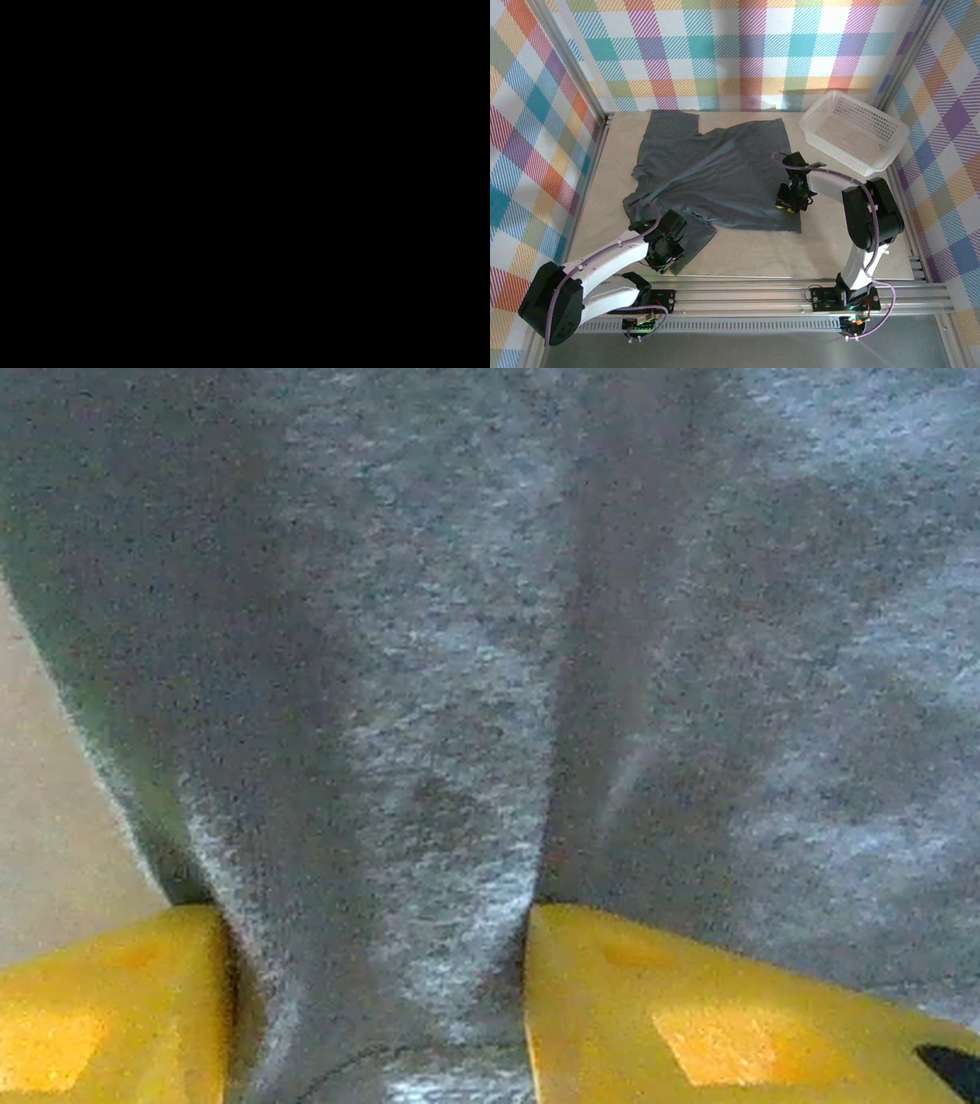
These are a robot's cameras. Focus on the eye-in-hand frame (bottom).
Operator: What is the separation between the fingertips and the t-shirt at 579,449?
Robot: 2.1 inches
